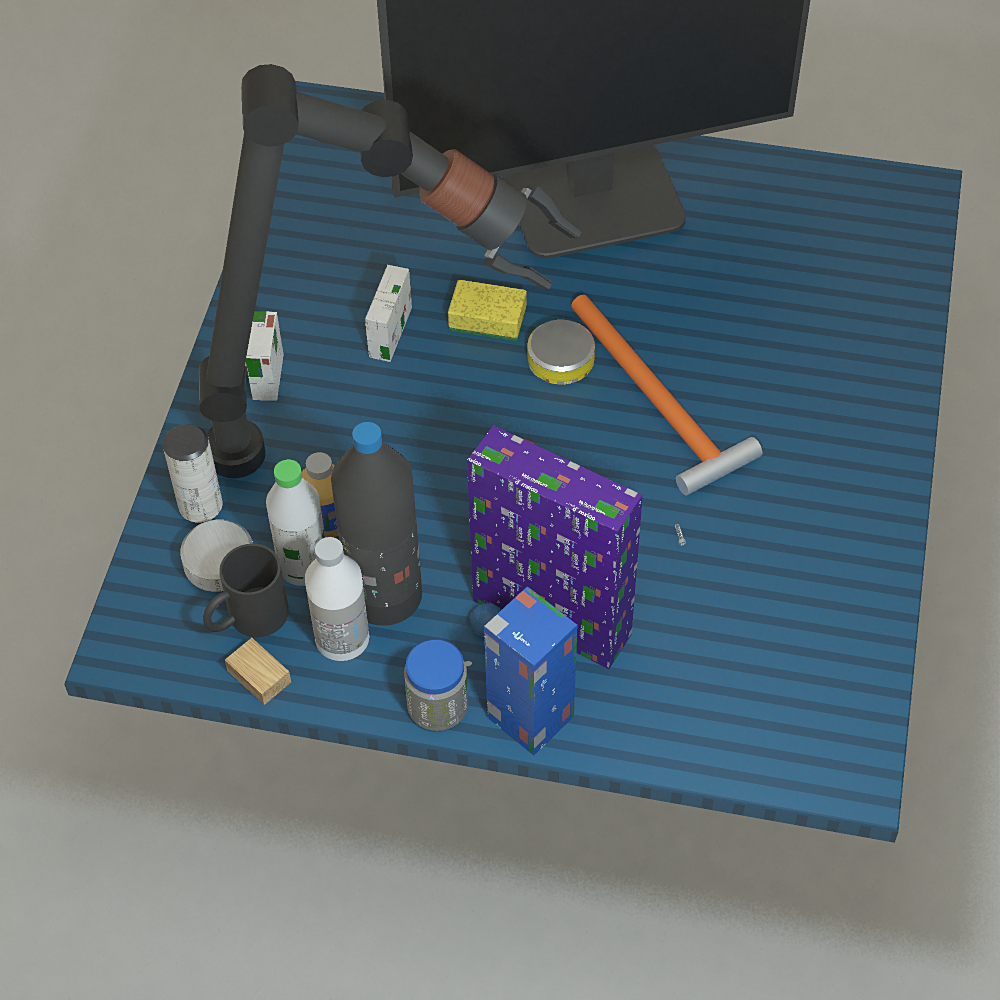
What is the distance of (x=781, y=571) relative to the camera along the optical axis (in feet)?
7.593

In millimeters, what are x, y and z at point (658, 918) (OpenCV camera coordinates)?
(241, 636, 2982)

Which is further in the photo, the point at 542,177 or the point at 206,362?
the point at 542,177

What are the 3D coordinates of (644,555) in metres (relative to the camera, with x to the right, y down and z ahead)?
(0.172, 0.066, 2.330)

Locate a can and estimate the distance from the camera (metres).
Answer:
(210,551), 2.299 metres

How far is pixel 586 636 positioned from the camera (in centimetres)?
221.1

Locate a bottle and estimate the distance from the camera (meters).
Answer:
[294,520], 2.203 meters

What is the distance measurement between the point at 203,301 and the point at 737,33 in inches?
59.79

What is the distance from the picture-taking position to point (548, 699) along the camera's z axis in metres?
2.108

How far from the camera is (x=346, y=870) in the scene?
3.035m

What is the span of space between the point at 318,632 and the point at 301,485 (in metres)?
0.169

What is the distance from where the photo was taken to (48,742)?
3.171 m

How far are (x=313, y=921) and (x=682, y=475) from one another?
104.4 cm

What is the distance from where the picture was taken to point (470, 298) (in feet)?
8.260

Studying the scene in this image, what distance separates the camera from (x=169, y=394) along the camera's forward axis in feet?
11.754

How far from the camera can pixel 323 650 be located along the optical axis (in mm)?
2246

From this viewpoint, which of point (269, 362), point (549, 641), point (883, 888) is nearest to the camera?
point (549, 641)

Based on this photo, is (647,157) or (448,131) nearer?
(448,131)

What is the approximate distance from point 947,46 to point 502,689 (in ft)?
8.089
